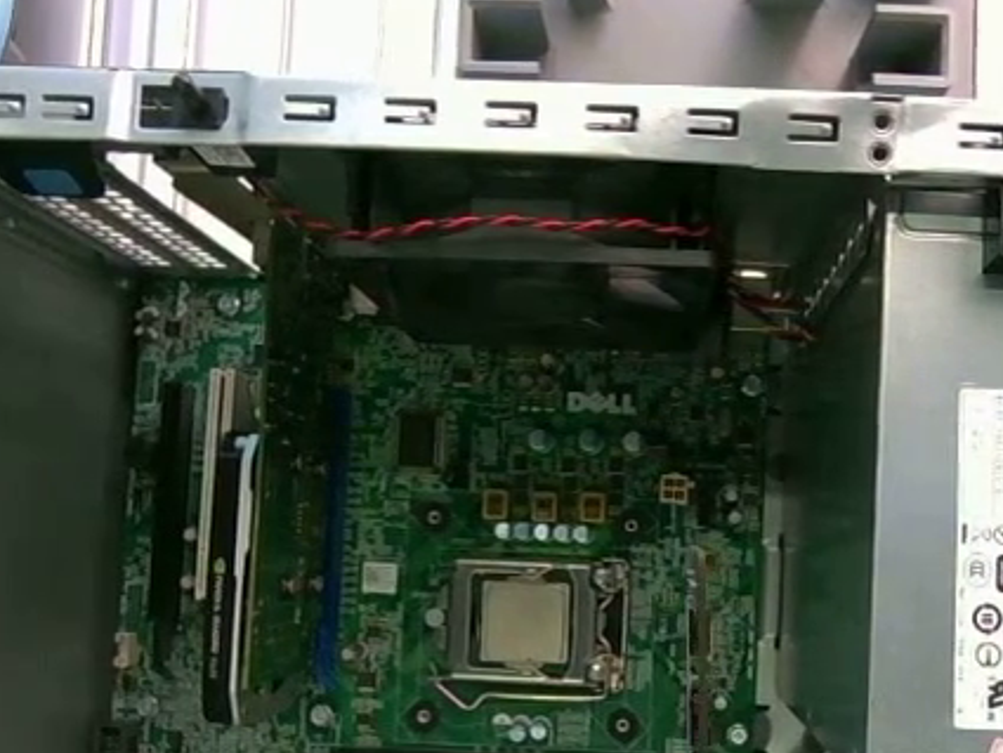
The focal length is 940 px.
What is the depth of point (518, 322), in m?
0.280
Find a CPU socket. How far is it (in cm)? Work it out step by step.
Position in the image: (539, 629)
Endpoints: (451, 627), (624, 630)
Apparent size = sqrt((624 - 451)^2 + (630 - 627)^2) = 173 px
Physical size: about 6.4 cm
Distance from the camera = focal length * physical size / apparent size = 940 * 6.4 / 173 = 34.8 cm
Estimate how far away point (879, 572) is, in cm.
21.3
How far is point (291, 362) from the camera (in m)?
0.305
